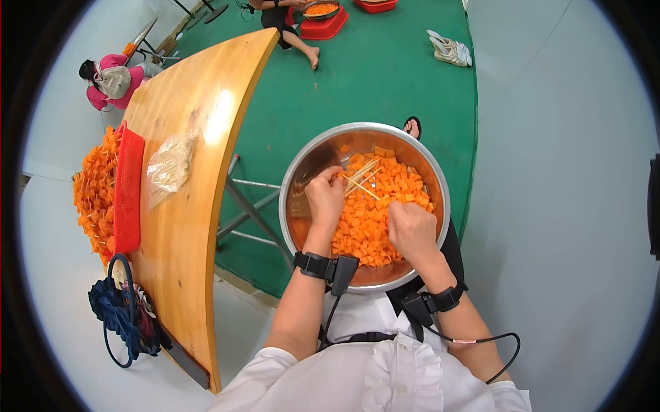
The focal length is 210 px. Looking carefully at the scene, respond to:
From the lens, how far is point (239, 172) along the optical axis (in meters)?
1.073

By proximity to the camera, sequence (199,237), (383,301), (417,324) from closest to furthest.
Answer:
(199,237) → (417,324) → (383,301)

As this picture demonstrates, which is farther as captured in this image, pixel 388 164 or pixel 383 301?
pixel 388 164

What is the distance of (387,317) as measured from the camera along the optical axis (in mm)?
324

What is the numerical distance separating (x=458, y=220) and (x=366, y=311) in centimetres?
76.4

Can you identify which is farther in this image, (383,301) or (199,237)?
(383,301)

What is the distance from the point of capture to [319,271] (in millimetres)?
313

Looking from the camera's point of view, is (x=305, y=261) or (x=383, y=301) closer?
(x=305, y=261)

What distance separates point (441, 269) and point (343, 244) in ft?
0.645

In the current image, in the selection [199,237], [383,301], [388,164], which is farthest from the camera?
[388,164]

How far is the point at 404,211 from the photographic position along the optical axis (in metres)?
0.304

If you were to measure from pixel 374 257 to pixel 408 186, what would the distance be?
0.497ft

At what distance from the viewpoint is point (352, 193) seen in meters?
0.426

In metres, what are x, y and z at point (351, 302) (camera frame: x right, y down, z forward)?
(0.014, 0.179, 0.372)

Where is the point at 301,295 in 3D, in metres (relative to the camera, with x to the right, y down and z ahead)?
(-0.064, 0.132, 0.296)

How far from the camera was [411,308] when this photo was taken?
30.6 centimetres

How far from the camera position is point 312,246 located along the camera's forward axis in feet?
1.046

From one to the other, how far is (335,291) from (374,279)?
13.3 cm

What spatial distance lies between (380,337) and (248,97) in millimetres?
444

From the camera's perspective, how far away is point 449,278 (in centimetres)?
29.0

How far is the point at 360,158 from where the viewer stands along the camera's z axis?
41.5 centimetres

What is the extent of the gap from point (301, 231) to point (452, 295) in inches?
11.54

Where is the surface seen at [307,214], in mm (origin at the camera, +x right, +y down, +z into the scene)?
(-68, 13, 396)
